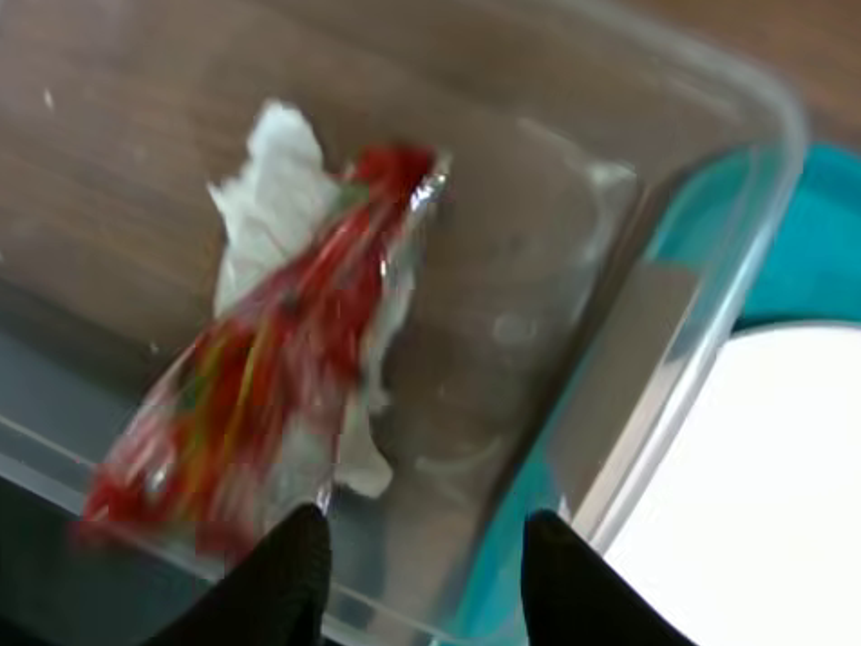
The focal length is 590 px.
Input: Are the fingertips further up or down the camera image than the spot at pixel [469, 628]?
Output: up
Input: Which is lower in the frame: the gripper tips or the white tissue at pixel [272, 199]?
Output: the gripper tips
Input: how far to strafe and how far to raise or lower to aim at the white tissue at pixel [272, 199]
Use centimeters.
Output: left: 5.7 centimetres / up: 2.0 centimetres
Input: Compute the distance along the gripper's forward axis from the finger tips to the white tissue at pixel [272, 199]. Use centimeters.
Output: 14.3 centimetres
